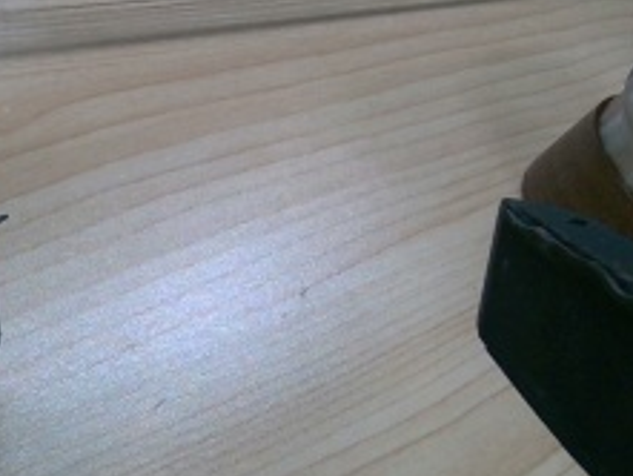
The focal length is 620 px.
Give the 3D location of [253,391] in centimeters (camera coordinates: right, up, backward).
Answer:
(-1.5, -3.6, -14.5)

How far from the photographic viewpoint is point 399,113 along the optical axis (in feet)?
0.741

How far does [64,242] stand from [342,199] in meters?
0.084

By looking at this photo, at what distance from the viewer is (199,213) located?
16.5cm

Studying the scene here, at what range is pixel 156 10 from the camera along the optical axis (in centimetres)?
20.2

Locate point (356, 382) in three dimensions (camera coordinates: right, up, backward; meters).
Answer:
(0.009, -0.036, -0.159)

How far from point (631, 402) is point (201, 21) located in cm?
17.5

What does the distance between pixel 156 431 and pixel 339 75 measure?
0.465ft

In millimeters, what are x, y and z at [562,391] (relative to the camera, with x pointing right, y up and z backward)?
(33, -21, -93)

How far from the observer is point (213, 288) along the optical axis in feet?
0.508

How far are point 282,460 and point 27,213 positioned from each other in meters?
0.084

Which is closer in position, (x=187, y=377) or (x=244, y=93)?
(x=187, y=377)

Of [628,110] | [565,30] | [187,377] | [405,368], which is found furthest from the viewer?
[565,30]

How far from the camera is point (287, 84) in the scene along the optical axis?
0.209m

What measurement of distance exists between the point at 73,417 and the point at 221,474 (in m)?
0.034

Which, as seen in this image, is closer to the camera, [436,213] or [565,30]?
[436,213]

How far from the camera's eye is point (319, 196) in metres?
0.188

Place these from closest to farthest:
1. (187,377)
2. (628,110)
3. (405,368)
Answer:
(187,377) → (405,368) → (628,110)

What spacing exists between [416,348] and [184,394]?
0.217ft

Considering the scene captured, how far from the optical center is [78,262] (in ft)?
0.466

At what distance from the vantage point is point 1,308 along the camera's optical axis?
0.420ft

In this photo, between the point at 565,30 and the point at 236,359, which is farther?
the point at 565,30

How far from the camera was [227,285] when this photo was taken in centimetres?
15.7
